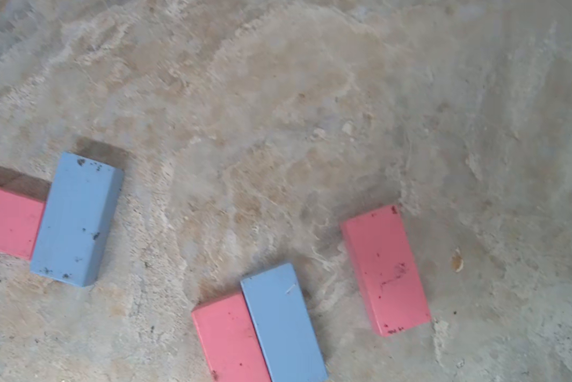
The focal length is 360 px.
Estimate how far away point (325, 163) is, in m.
0.203
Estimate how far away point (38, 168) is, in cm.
19.9
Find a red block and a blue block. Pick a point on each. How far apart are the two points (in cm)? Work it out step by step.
Red block: pixel (223, 322), depth ≈ 18.8 cm
Blue block: pixel (273, 295), depth ≈ 18.9 cm
Difference in the image plane ≈ 2.9 cm
Depth difference = 18.9 - 18.8 = 0.1 cm
Distance = sqrt(difference in the image plane^2 + depth difference^2) = sqrt(2.9^2 + 0.1^2) = 2.9 cm
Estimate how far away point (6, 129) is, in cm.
19.9
